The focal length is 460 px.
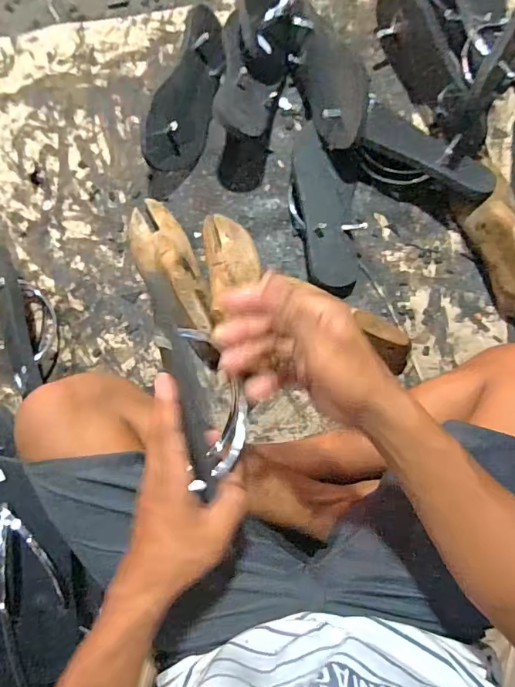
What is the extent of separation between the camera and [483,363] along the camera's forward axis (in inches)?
18.75

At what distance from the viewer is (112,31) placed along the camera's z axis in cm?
77.7

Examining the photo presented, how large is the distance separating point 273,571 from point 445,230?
0.523 meters

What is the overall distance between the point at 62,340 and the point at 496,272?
2.019 ft

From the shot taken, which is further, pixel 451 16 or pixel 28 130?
pixel 28 130

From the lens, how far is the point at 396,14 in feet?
2.250

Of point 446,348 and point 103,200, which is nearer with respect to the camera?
point 446,348

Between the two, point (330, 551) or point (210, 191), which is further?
point (210, 191)

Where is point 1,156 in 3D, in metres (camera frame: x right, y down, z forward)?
(-0.371, -0.264, 0.761)

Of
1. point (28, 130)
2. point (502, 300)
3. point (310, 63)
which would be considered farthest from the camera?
point (28, 130)

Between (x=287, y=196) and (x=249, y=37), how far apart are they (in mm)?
189

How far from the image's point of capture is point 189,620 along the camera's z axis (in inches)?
17.03

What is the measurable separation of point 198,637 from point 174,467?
20.9cm

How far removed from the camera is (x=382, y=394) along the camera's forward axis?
327mm

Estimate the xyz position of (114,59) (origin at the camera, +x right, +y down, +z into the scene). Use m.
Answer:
(-0.205, -0.405, 0.771)

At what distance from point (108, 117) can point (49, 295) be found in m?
0.275

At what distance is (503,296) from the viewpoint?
0.628 m

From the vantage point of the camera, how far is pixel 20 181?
2.464 ft

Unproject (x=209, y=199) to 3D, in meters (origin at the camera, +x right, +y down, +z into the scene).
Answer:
(-0.066, -0.201, 0.724)

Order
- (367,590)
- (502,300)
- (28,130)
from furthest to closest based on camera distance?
(28,130)
(502,300)
(367,590)

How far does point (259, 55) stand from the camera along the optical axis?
2.172 ft

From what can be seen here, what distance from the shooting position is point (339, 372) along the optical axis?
12.62 inches

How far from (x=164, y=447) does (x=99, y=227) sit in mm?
468
